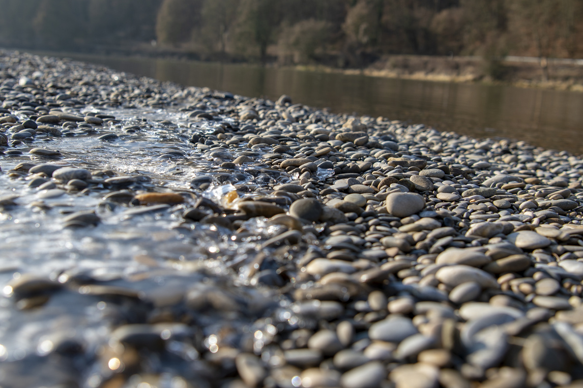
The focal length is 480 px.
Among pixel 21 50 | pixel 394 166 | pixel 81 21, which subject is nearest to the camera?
pixel 394 166

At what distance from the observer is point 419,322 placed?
2.28m

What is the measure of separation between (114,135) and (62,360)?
4.63m

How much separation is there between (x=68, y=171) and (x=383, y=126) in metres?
8.17

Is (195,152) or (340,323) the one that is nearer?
(340,323)

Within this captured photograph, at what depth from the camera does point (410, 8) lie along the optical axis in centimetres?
5662

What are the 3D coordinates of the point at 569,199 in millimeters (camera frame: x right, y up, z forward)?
(2684, -47, 4733)

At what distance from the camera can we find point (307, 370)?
196 centimetres

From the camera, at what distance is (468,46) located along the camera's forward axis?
164 ft

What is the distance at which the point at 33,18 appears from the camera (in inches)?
2373

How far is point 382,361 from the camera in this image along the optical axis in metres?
2.01

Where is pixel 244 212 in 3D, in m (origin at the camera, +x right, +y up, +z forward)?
(-0.34, -0.13, 3.49)

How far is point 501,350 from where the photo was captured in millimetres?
1995

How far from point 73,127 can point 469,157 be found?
18.9ft

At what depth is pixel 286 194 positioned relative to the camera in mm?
3852

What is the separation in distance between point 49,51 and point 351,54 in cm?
3300

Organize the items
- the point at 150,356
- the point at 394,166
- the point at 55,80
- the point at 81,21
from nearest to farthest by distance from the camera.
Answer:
the point at 150,356 → the point at 394,166 → the point at 55,80 → the point at 81,21

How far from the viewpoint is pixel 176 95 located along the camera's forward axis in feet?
37.9

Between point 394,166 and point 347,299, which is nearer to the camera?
point 347,299

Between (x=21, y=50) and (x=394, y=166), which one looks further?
(x=21, y=50)

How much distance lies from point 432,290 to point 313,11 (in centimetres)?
5132

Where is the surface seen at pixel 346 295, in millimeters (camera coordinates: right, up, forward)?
(277, -516, 2488)

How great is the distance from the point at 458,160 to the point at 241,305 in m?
5.27
